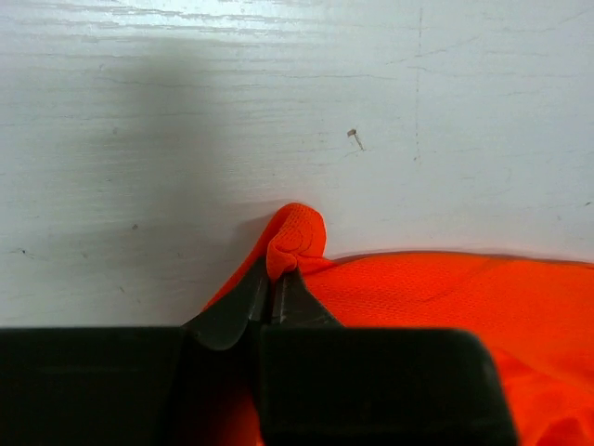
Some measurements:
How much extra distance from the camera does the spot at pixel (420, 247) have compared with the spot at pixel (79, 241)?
48 mm
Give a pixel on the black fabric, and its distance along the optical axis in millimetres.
I can't find the black fabric in this picture.
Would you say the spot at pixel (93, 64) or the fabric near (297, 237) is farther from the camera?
the fabric near (297, 237)
